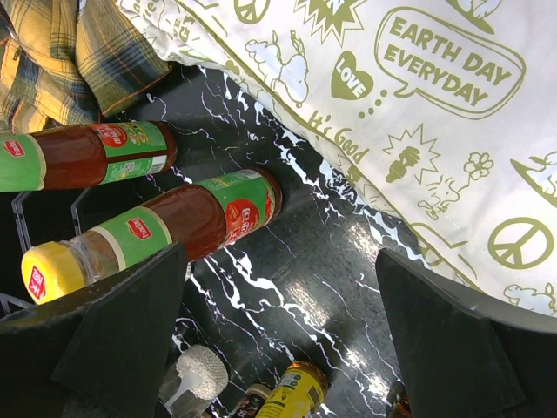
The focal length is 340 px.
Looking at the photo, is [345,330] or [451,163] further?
[345,330]

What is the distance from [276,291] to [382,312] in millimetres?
103

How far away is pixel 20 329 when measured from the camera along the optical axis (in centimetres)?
6.0

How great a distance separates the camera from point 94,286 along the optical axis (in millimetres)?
99

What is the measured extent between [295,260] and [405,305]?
0.204m

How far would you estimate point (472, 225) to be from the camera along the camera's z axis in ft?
0.635

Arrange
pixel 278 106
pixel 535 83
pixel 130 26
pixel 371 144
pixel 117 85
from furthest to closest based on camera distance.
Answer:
pixel 117 85, pixel 130 26, pixel 278 106, pixel 371 144, pixel 535 83

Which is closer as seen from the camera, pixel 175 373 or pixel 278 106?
pixel 278 106

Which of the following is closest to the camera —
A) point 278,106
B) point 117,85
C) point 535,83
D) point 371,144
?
point 535,83

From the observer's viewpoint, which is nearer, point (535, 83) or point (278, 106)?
point (535, 83)

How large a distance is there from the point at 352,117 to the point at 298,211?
0.109 m

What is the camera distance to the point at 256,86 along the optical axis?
0.263 meters

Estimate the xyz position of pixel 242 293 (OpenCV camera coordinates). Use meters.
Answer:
(-0.042, 0.084, 0.358)

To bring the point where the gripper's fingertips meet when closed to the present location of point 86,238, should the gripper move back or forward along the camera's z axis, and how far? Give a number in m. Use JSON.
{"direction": "forward", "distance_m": 0.022}

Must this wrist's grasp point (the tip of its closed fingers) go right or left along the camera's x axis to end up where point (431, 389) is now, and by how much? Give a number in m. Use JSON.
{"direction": "right", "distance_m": 0.043}

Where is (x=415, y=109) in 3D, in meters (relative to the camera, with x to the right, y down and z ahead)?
(0.075, -0.058, 0.191)

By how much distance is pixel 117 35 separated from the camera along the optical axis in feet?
0.947

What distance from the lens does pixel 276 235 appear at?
319mm

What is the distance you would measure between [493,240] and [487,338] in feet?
0.488

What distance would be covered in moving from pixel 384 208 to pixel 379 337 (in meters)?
0.129

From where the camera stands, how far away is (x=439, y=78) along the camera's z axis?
0.590 ft

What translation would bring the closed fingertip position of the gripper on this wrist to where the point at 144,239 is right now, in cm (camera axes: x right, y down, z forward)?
(-7.4, -0.5, 3.8)

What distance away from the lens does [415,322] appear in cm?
10.5

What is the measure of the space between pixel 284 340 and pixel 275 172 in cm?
17.2

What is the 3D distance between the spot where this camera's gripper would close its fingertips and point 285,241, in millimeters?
166

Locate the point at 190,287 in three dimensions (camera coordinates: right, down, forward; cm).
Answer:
(-10.7, 8.8, 39.8)

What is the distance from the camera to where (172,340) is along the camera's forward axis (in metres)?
0.441
